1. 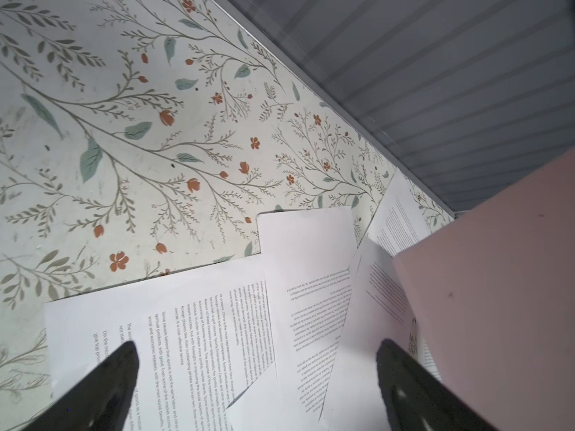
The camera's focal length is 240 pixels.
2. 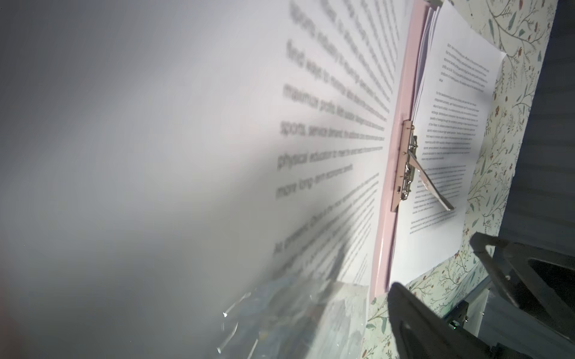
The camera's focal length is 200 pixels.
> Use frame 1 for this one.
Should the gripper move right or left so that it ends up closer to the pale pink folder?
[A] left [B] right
B
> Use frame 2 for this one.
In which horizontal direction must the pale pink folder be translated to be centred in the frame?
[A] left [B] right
A
